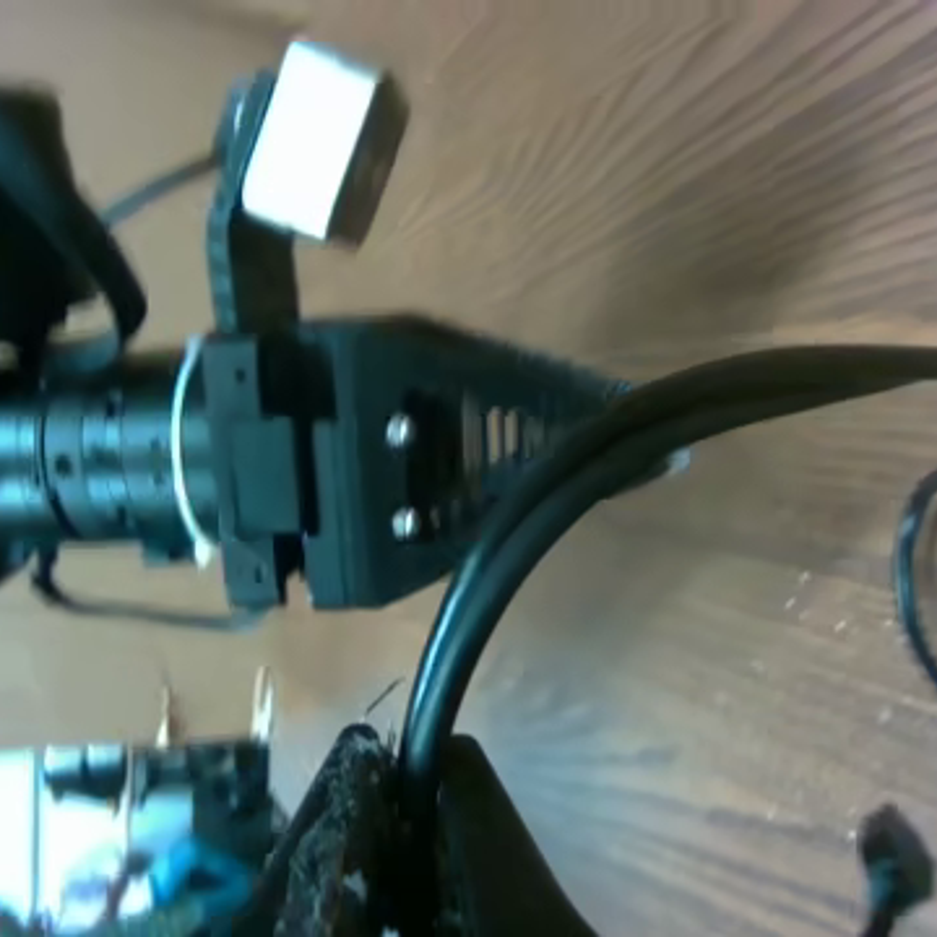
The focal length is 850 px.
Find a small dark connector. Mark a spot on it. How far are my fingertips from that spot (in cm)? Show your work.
Where the fingertips would meet: pixel (430, 775), depth ≈ 9.5 cm
Small dark connector: pixel (886, 839), depth ≈ 24.8 cm
Forward = object depth − fingertip depth = 24.8 − 9.5 = 15.3 cm
Right of the fingertips ≈ 13.4 cm
Down from the fingertips ≈ 7.6 cm
Distance = √(forward² + right² + down²) = √(15.3² + 13.4² + 7.6²) = 21.7 cm
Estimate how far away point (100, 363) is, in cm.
22.3
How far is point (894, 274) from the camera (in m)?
0.252
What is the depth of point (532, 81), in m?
0.443
